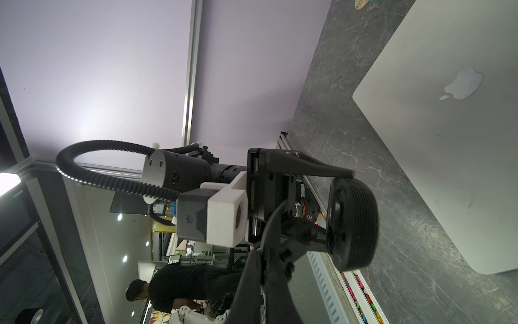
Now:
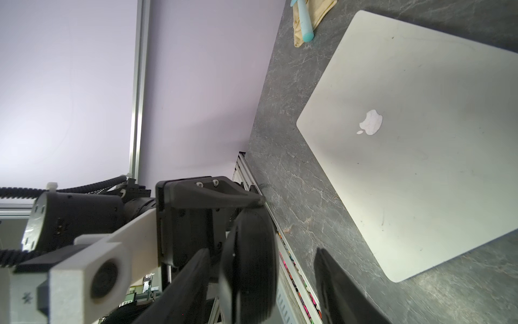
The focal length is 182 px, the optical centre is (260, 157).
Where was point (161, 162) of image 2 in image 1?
[209, 138]
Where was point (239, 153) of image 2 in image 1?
[281, 133]
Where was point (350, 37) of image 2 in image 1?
out of view
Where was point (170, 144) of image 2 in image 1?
[217, 121]
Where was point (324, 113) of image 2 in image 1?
[392, 80]
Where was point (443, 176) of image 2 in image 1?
out of view
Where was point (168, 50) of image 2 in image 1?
[218, 27]
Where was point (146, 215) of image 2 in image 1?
moved
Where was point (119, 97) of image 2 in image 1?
[175, 75]
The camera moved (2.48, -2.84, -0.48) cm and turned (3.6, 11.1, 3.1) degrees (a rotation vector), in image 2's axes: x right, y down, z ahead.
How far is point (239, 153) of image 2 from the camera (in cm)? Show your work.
In image 1: (281, 133)
Lens distortion: small
With the camera's turn undone = (281, 133) rotated by (-3.6, -11.1, -3.1) degrees = (245, 144)
Parallax in y = 144 − 153 = -9 px, too small to triangulate
Depth by eye ≈ 76.8 cm
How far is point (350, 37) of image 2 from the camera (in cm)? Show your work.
In image 1: out of view, so can't triangulate
Depth by eye ≈ 30.8 cm
